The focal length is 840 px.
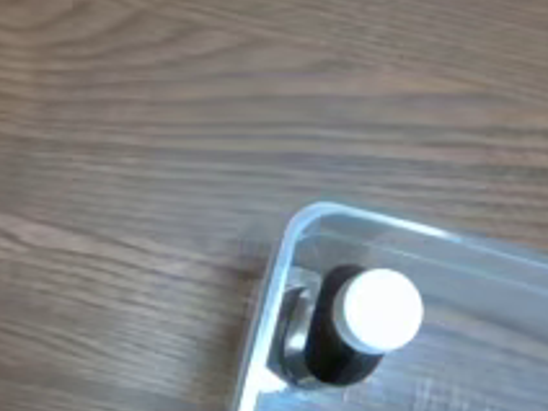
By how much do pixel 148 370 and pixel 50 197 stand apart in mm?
99

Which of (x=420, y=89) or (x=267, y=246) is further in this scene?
(x=420, y=89)

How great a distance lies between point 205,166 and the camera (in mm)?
432

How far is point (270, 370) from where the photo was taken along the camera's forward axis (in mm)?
409

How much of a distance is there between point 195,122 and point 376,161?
0.318 ft

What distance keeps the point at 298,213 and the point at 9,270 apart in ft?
0.487

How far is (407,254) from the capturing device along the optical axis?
445mm

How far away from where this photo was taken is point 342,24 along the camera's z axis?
0.464 metres

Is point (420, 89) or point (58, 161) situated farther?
point (420, 89)

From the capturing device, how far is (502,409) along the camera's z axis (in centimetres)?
43.8

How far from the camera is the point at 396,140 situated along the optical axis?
0.457m

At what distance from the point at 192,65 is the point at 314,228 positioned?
4.17 inches

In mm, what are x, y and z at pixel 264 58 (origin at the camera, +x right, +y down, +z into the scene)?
(-6, -78, 451)

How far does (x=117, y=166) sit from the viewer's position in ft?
1.385

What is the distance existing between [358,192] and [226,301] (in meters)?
0.090

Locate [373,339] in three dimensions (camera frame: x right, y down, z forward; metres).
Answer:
(0.035, 0.049, 0.311)

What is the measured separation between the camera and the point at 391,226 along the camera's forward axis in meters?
0.446

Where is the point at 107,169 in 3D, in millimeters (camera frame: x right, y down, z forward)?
(-85, -18, 421)

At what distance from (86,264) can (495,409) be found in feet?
0.710

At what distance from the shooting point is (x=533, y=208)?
46.5 cm
